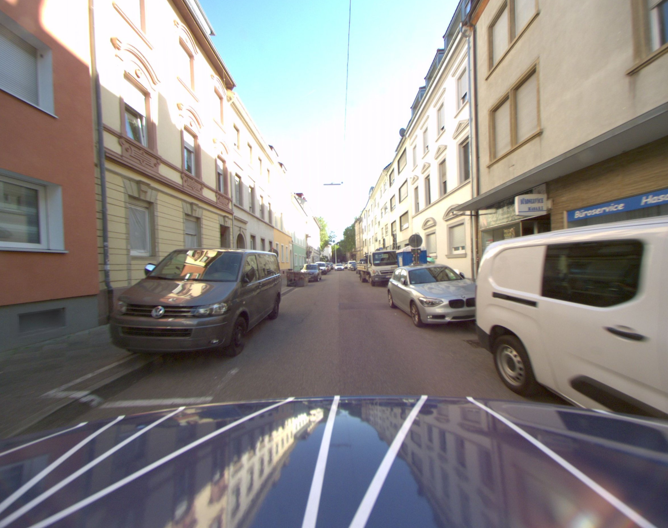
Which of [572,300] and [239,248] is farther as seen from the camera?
[239,248]

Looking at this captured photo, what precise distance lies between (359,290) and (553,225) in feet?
32.4

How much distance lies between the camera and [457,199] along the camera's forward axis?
1311 cm

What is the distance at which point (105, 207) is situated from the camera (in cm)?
664

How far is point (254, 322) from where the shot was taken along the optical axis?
5421mm

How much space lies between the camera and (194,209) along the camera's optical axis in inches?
414

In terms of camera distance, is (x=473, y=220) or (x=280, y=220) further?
(x=280, y=220)

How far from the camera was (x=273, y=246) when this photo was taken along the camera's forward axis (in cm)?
2308

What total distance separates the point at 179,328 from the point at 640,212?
28.2 ft

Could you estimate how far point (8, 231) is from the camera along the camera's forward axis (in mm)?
4931

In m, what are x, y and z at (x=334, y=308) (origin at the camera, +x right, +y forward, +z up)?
(0.00, 9.46, -1.65)

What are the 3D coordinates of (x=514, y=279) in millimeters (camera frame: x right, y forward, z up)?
(1980, 2806, -169)

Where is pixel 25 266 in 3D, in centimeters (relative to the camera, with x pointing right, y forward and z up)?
(-569, 483, -5)

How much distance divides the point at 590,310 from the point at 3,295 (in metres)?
9.06

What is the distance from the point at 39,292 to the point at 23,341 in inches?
37.6

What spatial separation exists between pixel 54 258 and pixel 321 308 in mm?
7040

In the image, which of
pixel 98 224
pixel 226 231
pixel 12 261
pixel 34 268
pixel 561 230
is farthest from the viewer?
pixel 226 231

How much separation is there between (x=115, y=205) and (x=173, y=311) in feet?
16.7

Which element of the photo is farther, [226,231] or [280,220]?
[280,220]

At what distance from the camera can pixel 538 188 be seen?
24.3ft

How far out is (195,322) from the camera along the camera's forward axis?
382cm

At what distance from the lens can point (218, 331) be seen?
12.8 feet

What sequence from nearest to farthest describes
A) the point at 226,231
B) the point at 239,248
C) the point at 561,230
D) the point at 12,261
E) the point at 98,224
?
the point at 12,261 < the point at 98,224 < the point at 561,230 < the point at 226,231 < the point at 239,248
